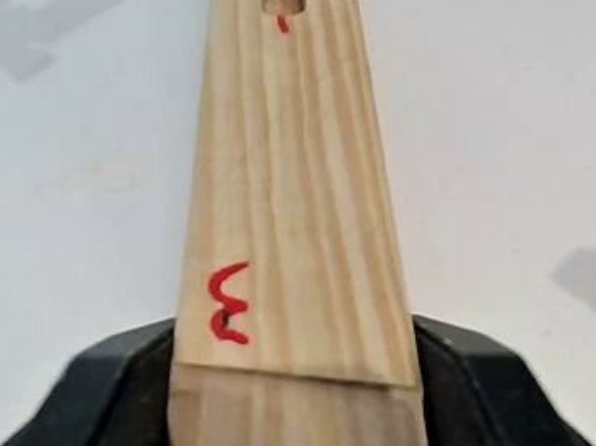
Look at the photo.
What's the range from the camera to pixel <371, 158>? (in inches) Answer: 4.3
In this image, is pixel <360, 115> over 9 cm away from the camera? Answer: Yes
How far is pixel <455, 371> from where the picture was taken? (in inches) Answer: 2.8
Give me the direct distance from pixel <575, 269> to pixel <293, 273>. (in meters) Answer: 0.060
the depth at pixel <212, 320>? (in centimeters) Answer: 8.4
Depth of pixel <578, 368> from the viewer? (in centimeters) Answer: 8.9
